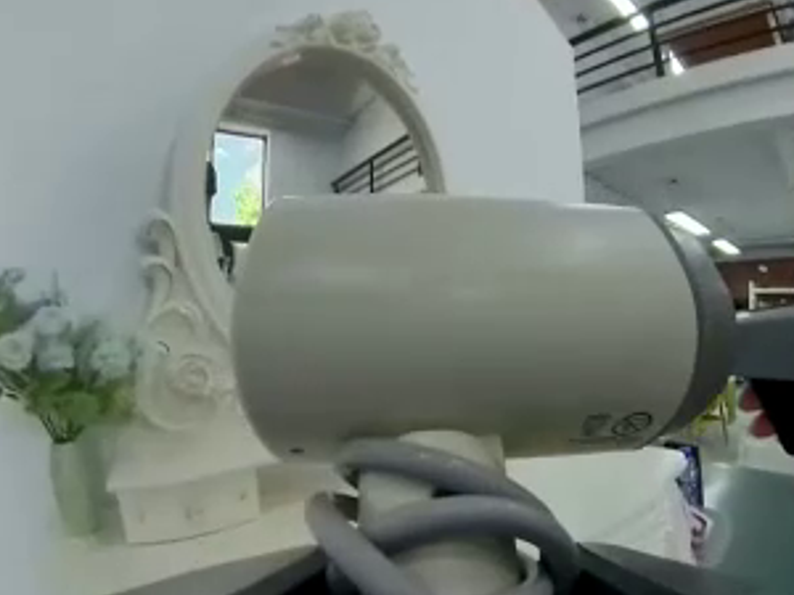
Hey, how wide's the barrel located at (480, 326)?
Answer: 5 cm
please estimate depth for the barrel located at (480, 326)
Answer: 7 cm
